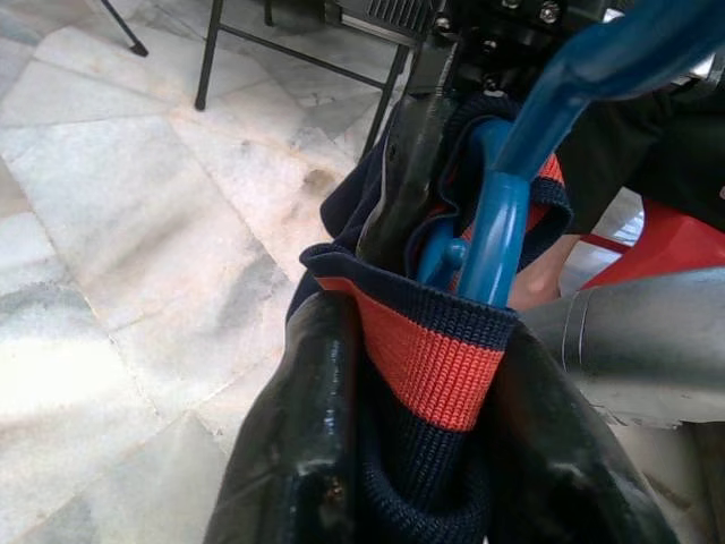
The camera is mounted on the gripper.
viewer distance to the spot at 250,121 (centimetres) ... 110.7
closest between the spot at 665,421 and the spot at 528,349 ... spot at 528,349
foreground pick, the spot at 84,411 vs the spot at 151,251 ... spot at 84,411
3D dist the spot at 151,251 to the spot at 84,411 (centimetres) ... 30.8
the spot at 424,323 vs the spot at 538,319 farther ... spot at 538,319
